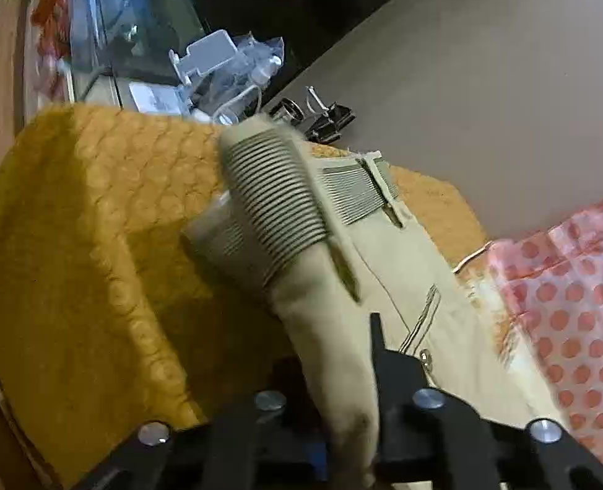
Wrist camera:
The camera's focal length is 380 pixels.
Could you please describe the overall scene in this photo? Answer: A black gripper at the bottom of the view is at a beige garment with striped elastic sections, which lies on a mustard-yellow textured cover. Behind it are black binder clips and a clutter of small items, including clear plastic packaging. A pink fabric with darker dots is on the right, and a plain greyish surface fills the upper right.
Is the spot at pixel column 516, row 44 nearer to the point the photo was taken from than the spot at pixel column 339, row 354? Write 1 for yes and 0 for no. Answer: 0
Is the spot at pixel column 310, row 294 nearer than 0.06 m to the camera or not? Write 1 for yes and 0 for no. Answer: 0
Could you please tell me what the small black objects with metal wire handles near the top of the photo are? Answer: Binder clips
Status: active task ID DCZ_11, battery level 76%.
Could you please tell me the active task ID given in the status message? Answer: The active task ID is DCZ_11.
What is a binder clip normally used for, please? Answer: It is normally used to hold sheets of paper together.
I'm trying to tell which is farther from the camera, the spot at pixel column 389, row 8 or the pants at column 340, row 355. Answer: the spot at pixel column 389, row 8
